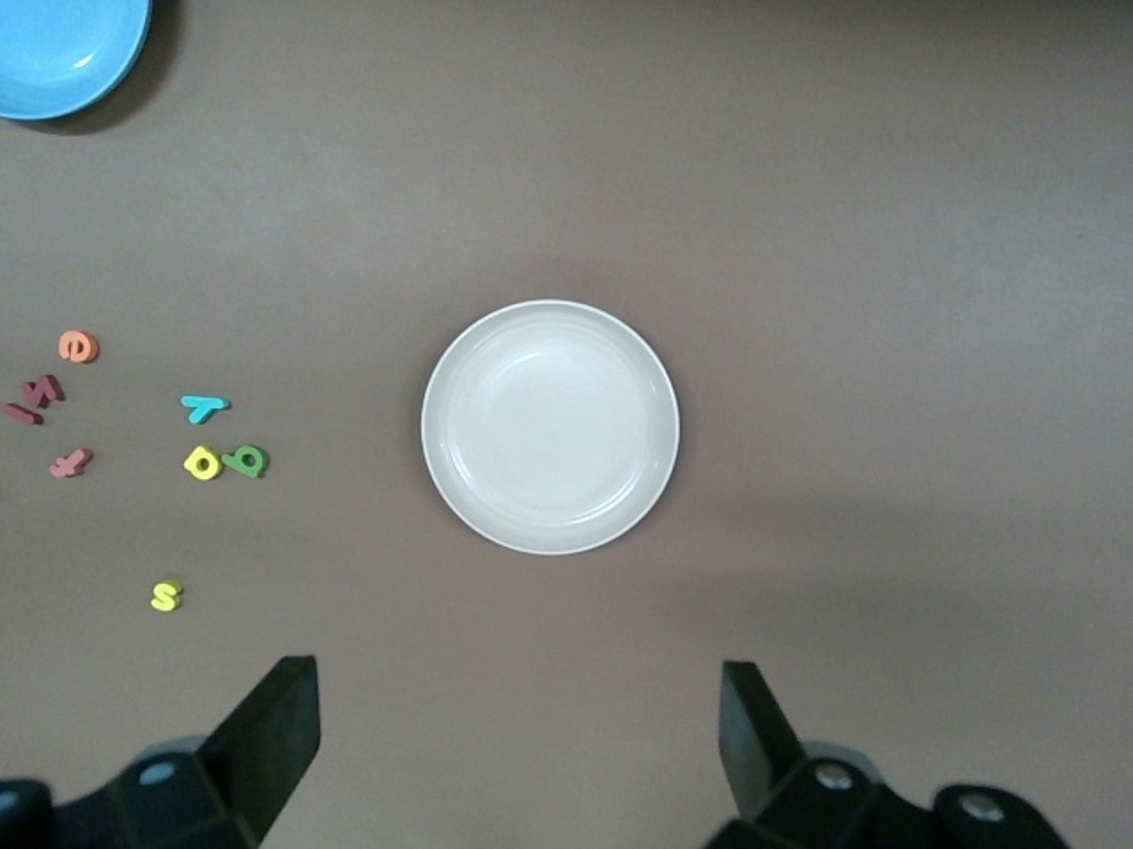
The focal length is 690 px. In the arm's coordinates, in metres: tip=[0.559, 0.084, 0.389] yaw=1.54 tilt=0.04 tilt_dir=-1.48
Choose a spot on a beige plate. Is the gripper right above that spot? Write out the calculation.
Beige plate: at (551, 427)
Spot straight below the gripper: (571, 443)
Gap right in the image ≈ -0.016 m
Gap up in the image ≈ 0.014 m
Image right, in the arm's axes = (cos(yaw), sin(yaw)) = (cos(1.54), sin(1.54)) = (0.031, 1.000)
Image up, in the arm's axes = (-sin(yaw), cos(yaw)) = (-1.000, 0.031)
Move = gap right * image right + gap up * image up = -0.016 * (0.031, 1.000) + 0.014 * (-1.000, 0.031) = (-0.014, -0.016) m
New position = tip + move = (0.559, 0.084) + (-0.014, -0.016) = (0.545, 0.068) m
Length of the move = sqrt((-0.014)^2 + (-0.016)^2) = 0.021 m
Lined up (within 0.02 m)? 0.021 >= 0.02, so no
